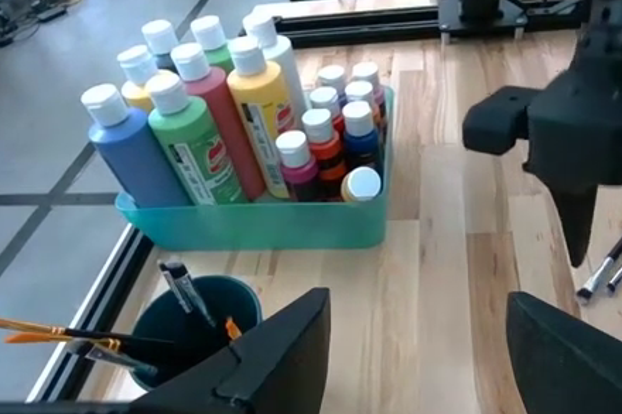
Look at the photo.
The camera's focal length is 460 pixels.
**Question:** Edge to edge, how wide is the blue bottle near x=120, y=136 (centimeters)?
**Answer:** 4.5 cm

